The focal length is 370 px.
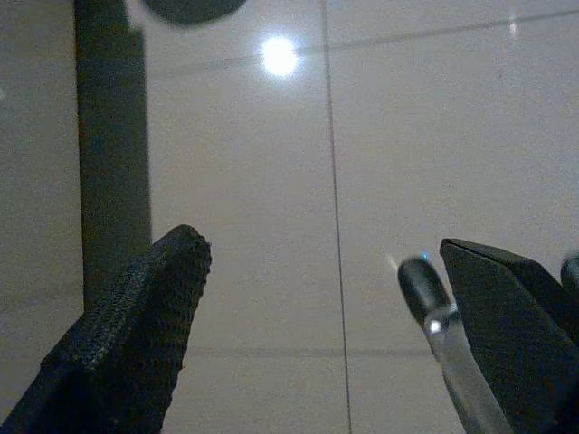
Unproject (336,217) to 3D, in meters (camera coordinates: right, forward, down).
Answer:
(0.083, 0.719, 0.004)

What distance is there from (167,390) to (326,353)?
679 mm

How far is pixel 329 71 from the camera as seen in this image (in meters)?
0.730

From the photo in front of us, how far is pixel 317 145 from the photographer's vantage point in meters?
0.730

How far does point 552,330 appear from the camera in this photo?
65mm

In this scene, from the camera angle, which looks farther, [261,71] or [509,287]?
[261,71]

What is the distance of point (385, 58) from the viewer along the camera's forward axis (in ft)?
2.344

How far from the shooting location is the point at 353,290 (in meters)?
0.709

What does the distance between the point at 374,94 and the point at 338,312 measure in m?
0.428

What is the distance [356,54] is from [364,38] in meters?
0.034

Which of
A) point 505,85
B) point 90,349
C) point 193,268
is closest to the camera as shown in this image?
point 90,349

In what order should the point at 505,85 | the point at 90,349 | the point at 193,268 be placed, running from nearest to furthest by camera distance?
the point at 90,349
the point at 193,268
the point at 505,85

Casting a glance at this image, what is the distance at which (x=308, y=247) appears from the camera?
28.55 inches

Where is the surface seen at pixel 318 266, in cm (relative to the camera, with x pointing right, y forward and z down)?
(5.0, 72.1, 9.9)

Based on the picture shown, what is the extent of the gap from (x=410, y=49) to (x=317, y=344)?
0.597 metres

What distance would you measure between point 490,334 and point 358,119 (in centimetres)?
67.5

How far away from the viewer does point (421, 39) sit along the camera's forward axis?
27.76 inches

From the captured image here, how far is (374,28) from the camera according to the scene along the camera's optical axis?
71.8 centimetres

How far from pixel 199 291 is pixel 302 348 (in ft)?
2.190

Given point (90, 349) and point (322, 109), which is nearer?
point (90, 349)

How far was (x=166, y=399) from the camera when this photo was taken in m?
0.079

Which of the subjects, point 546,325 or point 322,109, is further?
point 322,109

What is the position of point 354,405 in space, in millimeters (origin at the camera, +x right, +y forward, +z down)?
(116, 702, 363)
